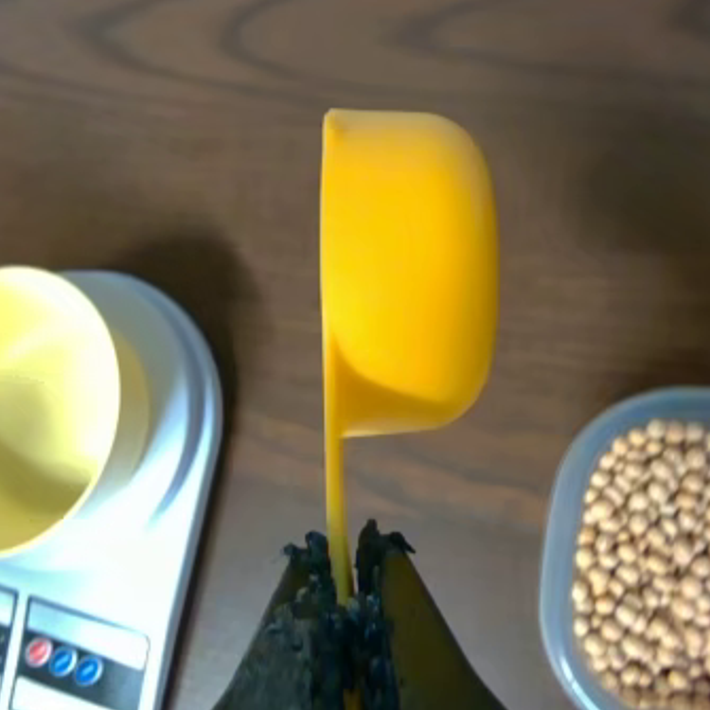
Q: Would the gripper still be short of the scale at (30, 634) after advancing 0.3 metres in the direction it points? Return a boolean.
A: False
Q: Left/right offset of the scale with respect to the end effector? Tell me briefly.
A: Roughly 0.142 metres left for the scale.
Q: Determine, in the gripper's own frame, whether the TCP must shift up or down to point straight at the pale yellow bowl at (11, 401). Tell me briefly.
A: It's down in the gripper's frame.
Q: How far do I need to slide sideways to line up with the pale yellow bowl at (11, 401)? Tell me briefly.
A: Close to 0.153 metres left.
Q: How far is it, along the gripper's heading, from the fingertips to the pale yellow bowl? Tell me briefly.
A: About 0.217 metres, forward only.
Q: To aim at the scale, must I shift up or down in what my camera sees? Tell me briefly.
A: Looks like down.
